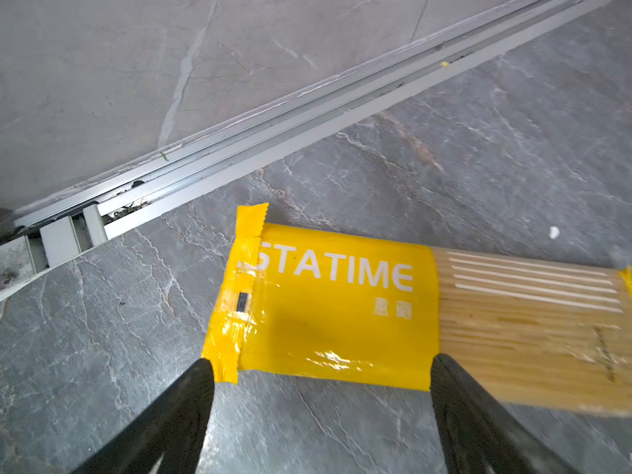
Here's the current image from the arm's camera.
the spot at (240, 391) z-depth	16.3cm
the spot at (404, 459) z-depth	15.6cm
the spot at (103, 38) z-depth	16.3cm
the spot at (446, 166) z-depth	21.0cm
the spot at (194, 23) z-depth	17.9cm
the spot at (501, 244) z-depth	19.4cm
